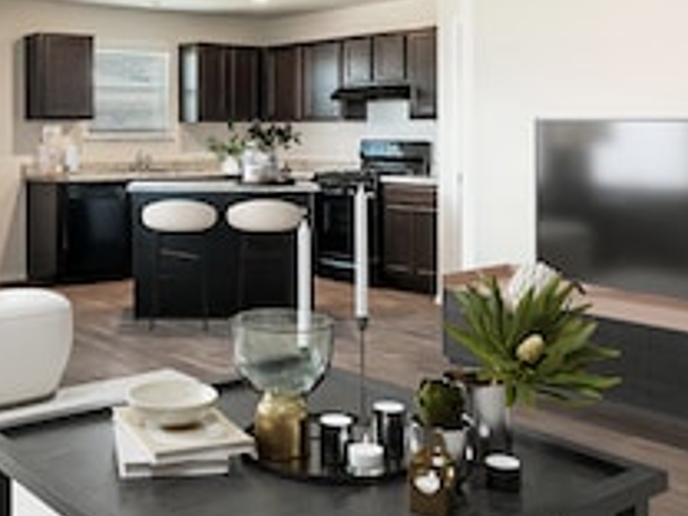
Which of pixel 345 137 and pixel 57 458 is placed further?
pixel 345 137

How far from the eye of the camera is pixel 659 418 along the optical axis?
4.02 meters

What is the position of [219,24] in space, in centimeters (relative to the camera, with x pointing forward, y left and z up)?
(905, 120, 222)

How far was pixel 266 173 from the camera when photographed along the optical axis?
6.72 m

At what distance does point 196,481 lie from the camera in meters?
2.13

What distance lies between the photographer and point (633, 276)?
4.31 metres

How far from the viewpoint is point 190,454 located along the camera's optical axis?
213cm

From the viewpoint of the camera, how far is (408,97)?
7.92 m

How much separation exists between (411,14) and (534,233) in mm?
3604

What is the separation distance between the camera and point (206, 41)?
8.93 meters

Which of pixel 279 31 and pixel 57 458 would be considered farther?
pixel 279 31

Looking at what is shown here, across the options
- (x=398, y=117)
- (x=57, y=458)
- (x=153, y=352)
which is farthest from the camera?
(x=398, y=117)

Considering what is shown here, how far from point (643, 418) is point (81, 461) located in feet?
9.30

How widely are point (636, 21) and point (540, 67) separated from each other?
1.69 ft

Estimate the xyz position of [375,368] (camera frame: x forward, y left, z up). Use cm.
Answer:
(512, -13, -57)

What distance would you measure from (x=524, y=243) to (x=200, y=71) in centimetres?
446

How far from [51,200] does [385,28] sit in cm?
313

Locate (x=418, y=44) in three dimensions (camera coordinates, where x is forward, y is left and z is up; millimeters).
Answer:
(7591, -529, 1647)

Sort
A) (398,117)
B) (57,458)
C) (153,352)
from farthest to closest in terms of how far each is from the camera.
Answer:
(398,117)
(153,352)
(57,458)

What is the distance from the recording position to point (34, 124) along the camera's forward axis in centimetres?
789

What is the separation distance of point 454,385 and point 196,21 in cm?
727

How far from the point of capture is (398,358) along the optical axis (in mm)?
5385
